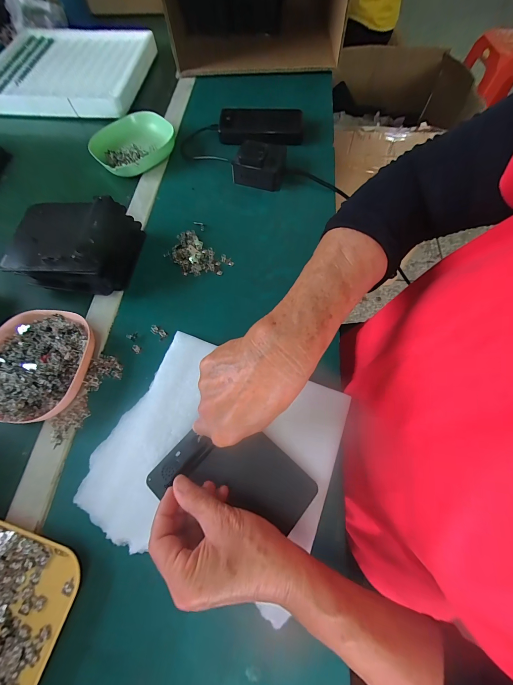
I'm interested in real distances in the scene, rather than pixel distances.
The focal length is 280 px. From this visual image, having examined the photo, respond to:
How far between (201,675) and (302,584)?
0.149m

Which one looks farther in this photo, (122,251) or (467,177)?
(122,251)

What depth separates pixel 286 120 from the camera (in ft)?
1.664

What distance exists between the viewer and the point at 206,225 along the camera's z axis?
0.432 m

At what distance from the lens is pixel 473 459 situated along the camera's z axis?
175mm

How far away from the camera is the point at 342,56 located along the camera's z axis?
933mm

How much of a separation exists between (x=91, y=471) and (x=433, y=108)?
61.79 inches

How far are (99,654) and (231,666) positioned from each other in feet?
0.386

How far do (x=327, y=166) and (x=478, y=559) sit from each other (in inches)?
21.59

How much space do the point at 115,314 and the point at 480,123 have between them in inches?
16.20

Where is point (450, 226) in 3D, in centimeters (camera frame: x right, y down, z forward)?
(17.1, -10.2, 24.5)

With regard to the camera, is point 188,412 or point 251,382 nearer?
point 251,382

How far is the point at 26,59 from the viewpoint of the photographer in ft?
1.957

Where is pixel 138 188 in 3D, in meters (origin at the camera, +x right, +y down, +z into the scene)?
(-0.196, -0.256, 0.463)

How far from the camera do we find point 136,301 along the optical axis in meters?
0.383

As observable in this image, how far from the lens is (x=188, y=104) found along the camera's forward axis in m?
0.570

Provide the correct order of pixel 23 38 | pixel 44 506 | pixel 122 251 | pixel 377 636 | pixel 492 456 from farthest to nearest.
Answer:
pixel 23 38, pixel 122 251, pixel 44 506, pixel 377 636, pixel 492 456

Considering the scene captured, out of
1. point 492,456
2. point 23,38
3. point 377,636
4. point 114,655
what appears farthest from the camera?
point 23,38

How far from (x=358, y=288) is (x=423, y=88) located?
124.4 centimetres

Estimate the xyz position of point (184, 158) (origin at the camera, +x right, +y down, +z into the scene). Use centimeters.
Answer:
(-12.9, -33.0, 49.9)

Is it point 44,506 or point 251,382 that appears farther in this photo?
point 44,506

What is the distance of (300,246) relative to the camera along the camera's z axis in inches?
16.61

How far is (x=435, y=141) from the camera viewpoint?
0.231 metres
